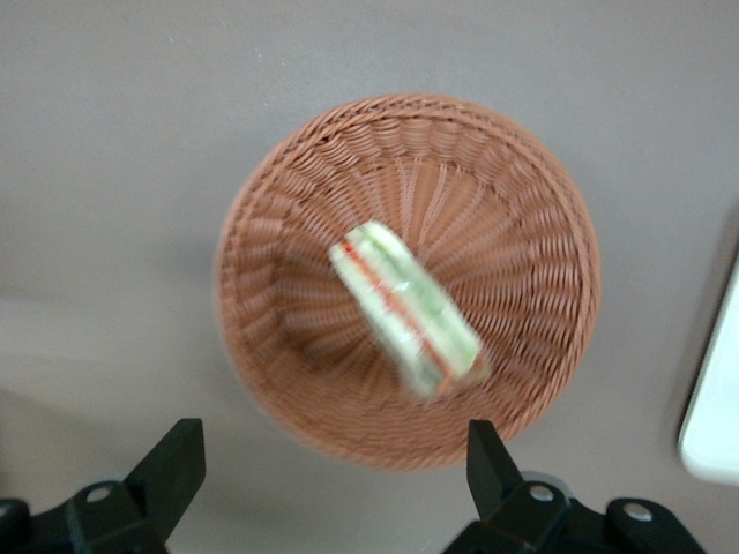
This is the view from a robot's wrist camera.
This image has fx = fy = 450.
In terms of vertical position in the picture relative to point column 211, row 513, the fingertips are further up.
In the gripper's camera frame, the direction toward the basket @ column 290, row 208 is up.
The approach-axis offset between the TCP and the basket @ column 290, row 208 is 22 centimeters.
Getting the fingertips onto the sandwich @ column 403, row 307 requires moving 3 centimeters right, 1 centimeter up and 14 centimeters forward.
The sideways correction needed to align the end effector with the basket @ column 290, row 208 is 5 centimeters left.
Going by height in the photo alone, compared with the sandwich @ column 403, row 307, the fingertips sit lower.
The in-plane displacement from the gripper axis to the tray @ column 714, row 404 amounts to 33 centimeters right and 10 centimeters down.
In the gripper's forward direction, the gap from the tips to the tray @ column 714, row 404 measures 23 centimeters.
